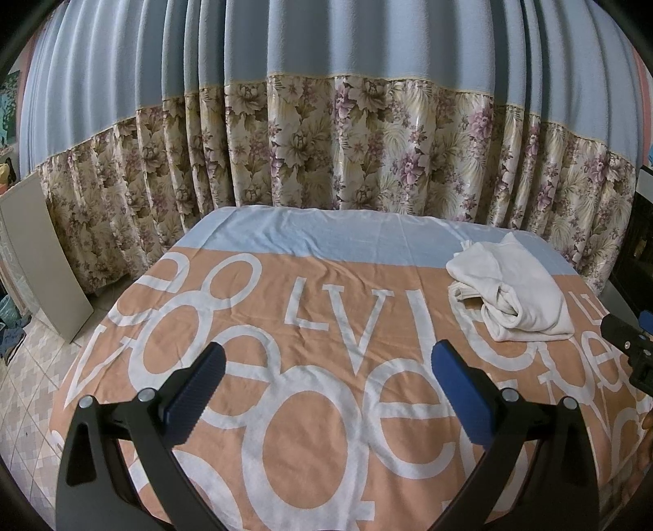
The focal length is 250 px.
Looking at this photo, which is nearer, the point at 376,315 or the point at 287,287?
the point at 376,315

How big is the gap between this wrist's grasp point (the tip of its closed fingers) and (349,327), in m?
0.21

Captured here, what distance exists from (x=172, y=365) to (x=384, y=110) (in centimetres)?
89.0

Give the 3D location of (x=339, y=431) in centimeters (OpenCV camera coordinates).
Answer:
(1.3, 16.4, 21.4)

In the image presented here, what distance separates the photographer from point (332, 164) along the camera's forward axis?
83.7 cm

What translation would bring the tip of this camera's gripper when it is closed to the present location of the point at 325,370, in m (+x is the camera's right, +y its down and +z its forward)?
(-0.001, 0.085, 0.147)

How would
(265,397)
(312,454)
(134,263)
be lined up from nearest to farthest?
(312,454) → (265,397) → (134,263)

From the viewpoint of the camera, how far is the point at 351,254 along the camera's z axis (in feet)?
1.61

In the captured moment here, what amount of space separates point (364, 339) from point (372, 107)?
739mm

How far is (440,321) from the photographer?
33.9cm

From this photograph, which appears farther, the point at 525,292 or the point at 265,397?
the point at 525,292

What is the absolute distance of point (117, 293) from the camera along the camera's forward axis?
1.22 m

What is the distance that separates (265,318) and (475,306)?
13.19 inches

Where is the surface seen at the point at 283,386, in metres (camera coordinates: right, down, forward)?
(-0.049, 0.133, 0.258)

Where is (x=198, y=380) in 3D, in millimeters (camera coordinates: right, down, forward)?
(-48, 42, 78)

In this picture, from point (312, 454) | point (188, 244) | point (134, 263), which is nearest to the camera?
point (312, 454)

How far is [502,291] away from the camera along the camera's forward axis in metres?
0.30

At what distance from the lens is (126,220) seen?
105.1 cm

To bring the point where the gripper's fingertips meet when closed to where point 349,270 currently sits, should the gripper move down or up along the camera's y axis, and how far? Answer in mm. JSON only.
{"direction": "up", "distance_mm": 31}

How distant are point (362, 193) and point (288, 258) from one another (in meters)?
0.51

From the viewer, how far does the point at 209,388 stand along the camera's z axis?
0.09 metres

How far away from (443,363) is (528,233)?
79.7 centimetres

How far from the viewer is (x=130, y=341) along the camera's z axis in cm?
28.3

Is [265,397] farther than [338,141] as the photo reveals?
No

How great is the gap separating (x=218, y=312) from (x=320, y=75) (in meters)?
0.78

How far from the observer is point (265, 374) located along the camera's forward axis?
0.27 m

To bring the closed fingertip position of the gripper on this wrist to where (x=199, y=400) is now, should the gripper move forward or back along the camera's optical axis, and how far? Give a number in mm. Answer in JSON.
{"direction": "back", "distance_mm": 55}
